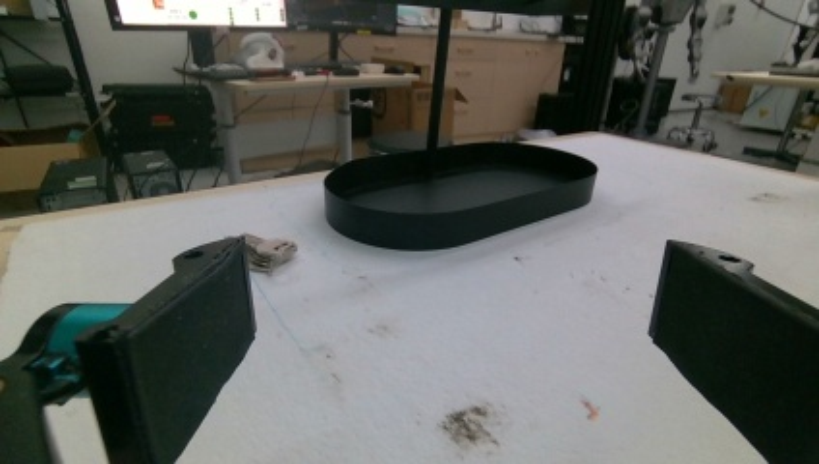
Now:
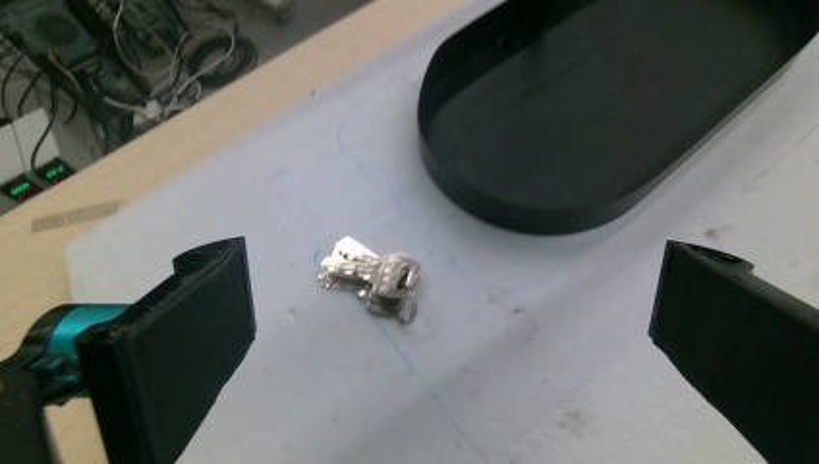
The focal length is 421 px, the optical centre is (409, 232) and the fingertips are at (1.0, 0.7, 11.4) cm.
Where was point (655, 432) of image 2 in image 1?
[446, 340]
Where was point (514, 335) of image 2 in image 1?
[353, 287]
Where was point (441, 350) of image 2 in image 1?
[292, 290]
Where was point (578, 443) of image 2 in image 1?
[379, 340]
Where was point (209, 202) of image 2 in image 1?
[160, 218]
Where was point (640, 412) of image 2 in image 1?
[437, 330]
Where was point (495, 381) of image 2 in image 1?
[327, 307]
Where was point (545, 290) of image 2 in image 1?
[387, 271]
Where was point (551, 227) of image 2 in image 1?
[406, 241]
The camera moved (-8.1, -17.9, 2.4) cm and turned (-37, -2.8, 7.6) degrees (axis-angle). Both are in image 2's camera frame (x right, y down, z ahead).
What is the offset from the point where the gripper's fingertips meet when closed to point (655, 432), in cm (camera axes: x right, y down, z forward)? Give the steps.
Match in image 1: (446, 340)
Lens distortion: small
Corrected for the turn = (446, 340) rotated by (37, 2.8, -7.6) degrees = (466, 49)
Shift in y = 49 - 432 = -383 px
Pixels from centre = 49 - 232 = -183 px
Depth = (focal length * move down - pixels from centre * move ahead) / shift = (421 * (-17.9) - (-183) * 2.4) / (-383) = (-7535.9 - (-439.2)) / (-383) = -7096.7 / (-383) = 18.5 cm
Right of the camera = (x - centre x) * depth / focal length = (655 - 409) * 18.5 / 421 = 10.8 cm
Down from the camera = (y - centre y) * depth / focal length = (432 - 232) * 18.5 / 421 = 8.8 cm
Offset = (right, down, depth) - fingertips = (10.8, 8.8, 18.5) - (1.0, 0.7, 11.4) = (9.8, 8.1, 7.1) cm
Between the fingers? no
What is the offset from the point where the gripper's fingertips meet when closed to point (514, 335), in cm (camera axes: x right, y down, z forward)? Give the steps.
Match in image 1: (353, 287)
Lens distortion: small
Corrected for the turn = (353, 287) rotated by (37, 2.8, -7.6) degrees = (357, 2)
Shift in y = 2 - 335 = -333 px
Pixels from centre = 2 - 232 = -230 px
Depth = (focal length * move down - pixels from centre * move ahead) / shift = (421 * (-17.9) - (-230) * 2.4) / (-333) = (-7535.9 - (-552)) / (-333) = -6983.9 / (-333) = 21.0 cm
Right of the camera = (x - centre x) * depth / focal length = (514 - 409) * 21.0 / 421 = 5.2 cm
Down from the camera = (y - centre y) * depth / focal length = (335 - 232) * 21.0 / 421 = 5.1 cm
Offset = (right, down, depth) - fingertips = (5.2, 5.1, 21.0) - (1.0, 0.7, 11.4) = (4.2, 4.4, 9.6) cm
Between the fingers? no
